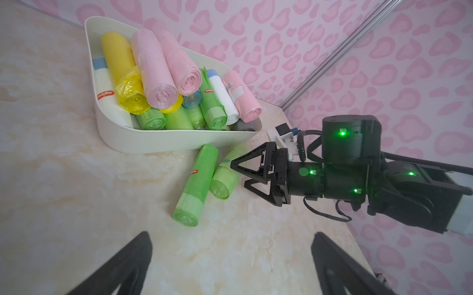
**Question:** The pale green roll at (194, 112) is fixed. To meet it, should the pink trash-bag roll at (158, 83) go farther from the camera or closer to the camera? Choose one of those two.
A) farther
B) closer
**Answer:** A) farther

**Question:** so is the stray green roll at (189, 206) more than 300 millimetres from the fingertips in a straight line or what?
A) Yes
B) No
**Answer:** B) No

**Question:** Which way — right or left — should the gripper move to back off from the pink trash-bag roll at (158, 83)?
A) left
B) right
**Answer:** B) right

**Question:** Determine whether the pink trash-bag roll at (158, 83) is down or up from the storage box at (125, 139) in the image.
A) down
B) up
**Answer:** B) up

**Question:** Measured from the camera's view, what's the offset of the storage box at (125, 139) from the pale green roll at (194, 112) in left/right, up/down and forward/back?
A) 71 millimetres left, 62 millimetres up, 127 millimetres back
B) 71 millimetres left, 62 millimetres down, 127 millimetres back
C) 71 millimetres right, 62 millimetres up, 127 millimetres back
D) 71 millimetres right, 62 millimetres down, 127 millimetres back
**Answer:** B) 71 millimetres left, 62 millimetres down, 127 millimetres back

